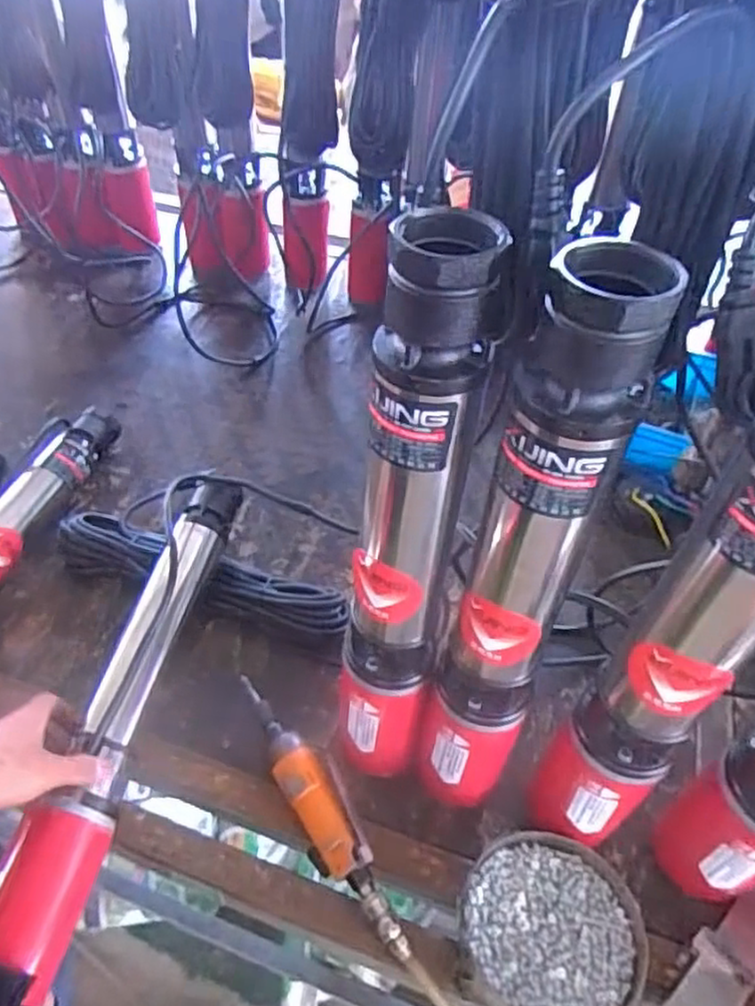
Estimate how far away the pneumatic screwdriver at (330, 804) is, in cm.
63.9
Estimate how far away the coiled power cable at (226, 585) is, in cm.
80.3
